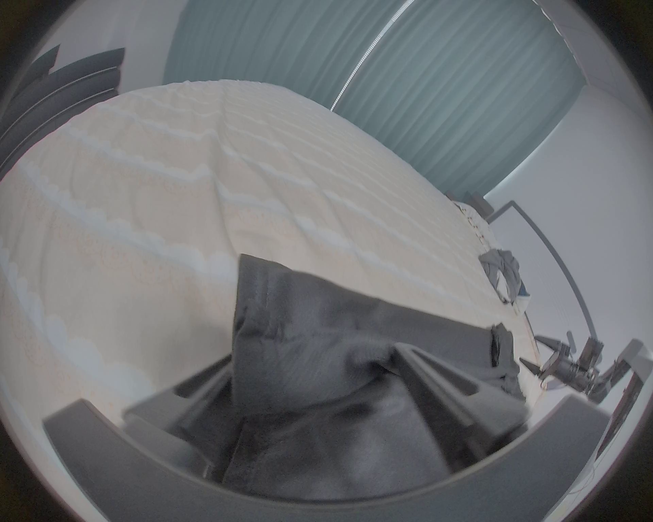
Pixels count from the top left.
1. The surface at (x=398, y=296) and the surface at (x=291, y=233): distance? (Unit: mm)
124 millimetres
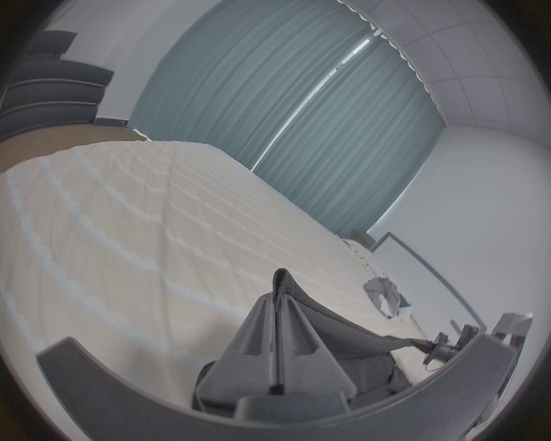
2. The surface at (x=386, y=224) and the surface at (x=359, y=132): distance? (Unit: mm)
1170 millimetres
